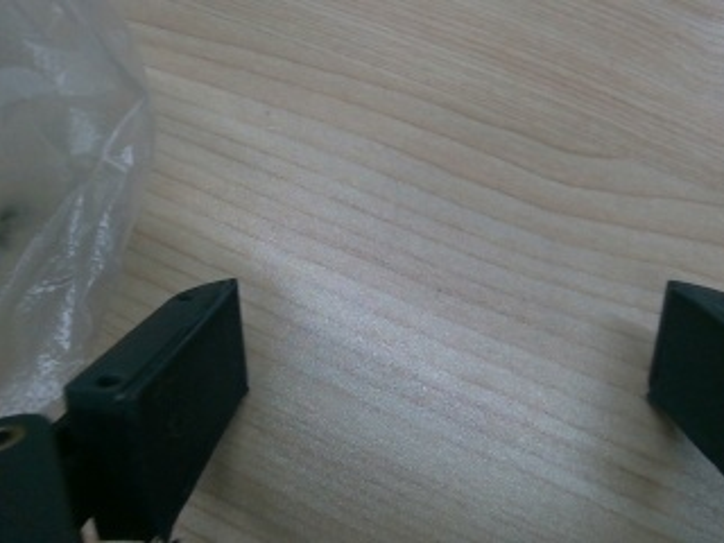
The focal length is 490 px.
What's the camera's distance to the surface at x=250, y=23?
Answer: 14.7 centimeters
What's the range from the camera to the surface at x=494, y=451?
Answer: 9.7 centimeters
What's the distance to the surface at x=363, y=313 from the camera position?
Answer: 11.0 centimeters
